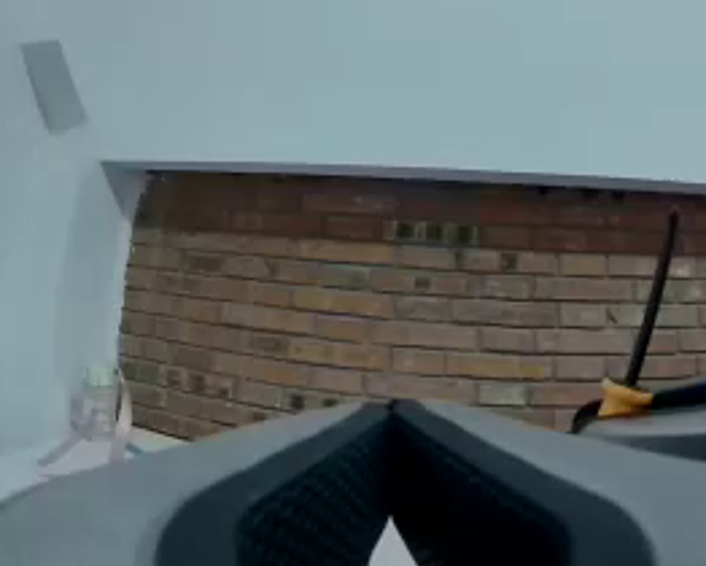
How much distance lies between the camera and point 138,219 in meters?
1.05

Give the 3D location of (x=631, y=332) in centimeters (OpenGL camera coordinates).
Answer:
(63.9, -13.6, -82.9)

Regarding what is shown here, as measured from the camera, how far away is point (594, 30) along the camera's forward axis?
0.71 meters

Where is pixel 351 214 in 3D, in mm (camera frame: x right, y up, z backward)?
(-4, 161, -950)

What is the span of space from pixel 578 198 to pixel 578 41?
365 mm

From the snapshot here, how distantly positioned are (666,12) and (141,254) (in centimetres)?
148.7

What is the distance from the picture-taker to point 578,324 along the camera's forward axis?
85.2 centimetres

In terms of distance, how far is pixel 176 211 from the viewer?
103.2cm

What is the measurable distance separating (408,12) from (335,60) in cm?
20.6

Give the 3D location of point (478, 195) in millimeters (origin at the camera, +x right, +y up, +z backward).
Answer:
(291, 200, -899)

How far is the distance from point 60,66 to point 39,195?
1.038 ft

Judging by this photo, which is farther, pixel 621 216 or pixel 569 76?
pixel 621 216

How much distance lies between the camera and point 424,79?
0.77 m

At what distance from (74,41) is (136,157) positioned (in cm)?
32.7

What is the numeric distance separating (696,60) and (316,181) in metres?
0.97

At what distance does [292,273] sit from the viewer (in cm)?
96.8

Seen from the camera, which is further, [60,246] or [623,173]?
[60,246]

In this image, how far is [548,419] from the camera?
0.85 m

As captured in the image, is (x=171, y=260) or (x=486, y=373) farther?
(x=171, y=260)

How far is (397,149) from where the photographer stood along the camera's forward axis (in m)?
0.78

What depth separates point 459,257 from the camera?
35.51 inches
